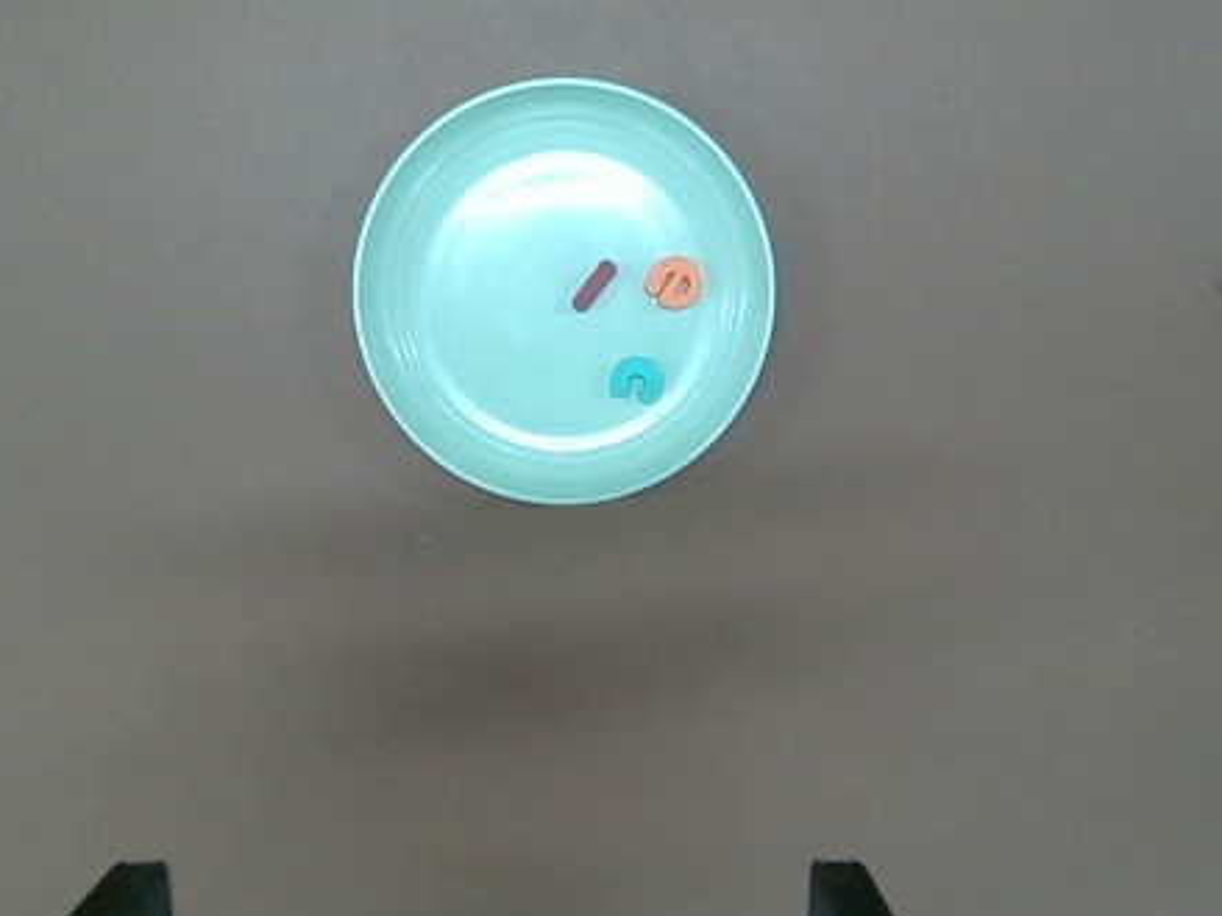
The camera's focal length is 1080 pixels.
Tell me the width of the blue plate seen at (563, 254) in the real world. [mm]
Roughly 197mm
